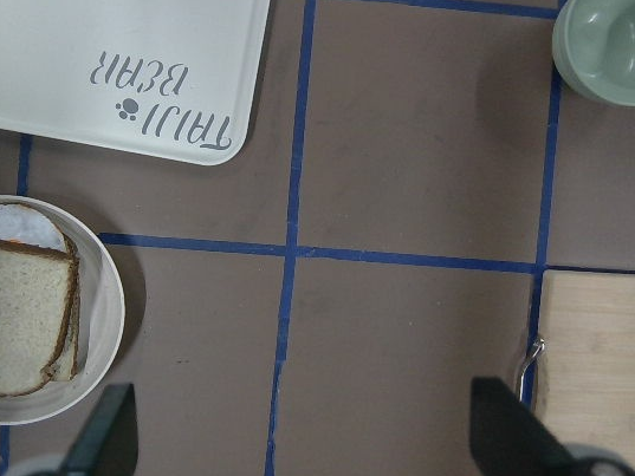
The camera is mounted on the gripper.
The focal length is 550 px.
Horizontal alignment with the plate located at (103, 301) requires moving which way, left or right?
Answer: left
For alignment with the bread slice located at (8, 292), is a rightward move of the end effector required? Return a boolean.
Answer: False
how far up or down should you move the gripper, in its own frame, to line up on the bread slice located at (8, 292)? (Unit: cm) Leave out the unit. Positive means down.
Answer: 5.5
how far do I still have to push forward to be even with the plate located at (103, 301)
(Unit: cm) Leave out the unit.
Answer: 32.9
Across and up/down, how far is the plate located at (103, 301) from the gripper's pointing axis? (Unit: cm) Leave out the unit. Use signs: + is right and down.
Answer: [-15.3, 7.6]
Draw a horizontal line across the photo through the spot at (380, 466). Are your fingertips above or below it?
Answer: Above
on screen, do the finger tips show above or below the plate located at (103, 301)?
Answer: Below
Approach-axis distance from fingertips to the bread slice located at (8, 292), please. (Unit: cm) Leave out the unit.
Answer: 28.9
